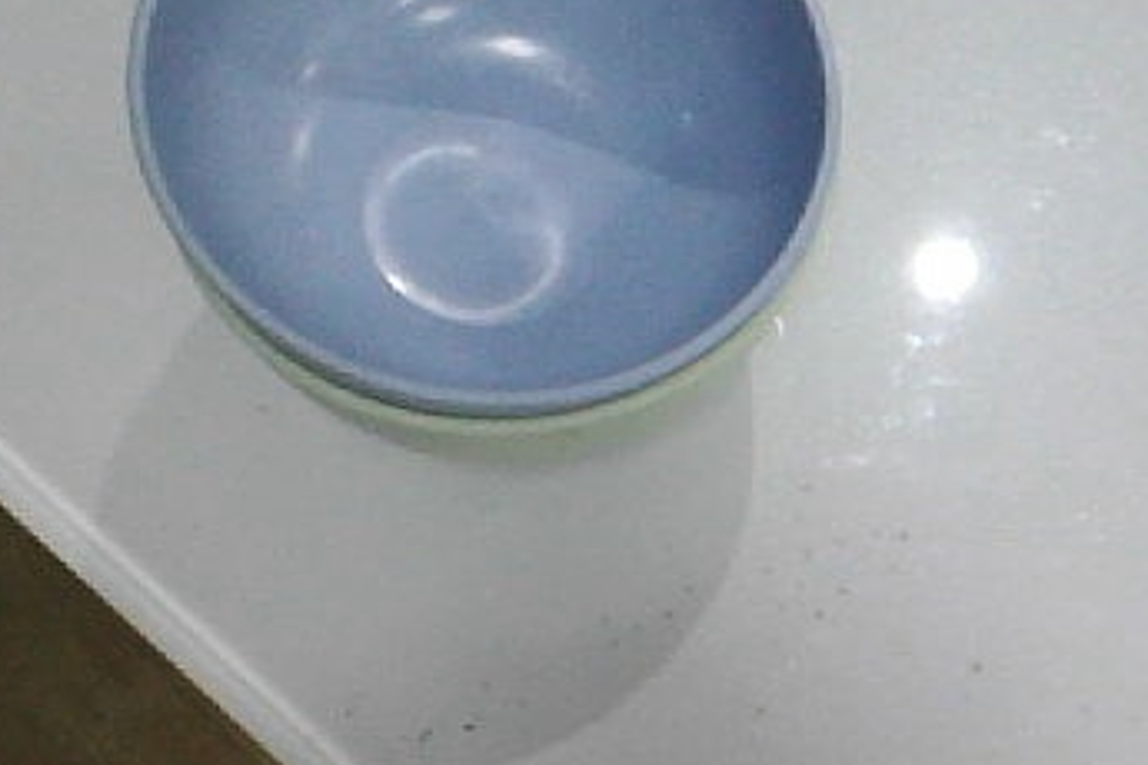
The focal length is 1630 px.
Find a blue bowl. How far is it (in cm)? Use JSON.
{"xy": [480, 81], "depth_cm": 37.5}
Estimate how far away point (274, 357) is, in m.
0.313
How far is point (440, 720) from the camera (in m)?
0.340
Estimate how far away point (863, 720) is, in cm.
34.1
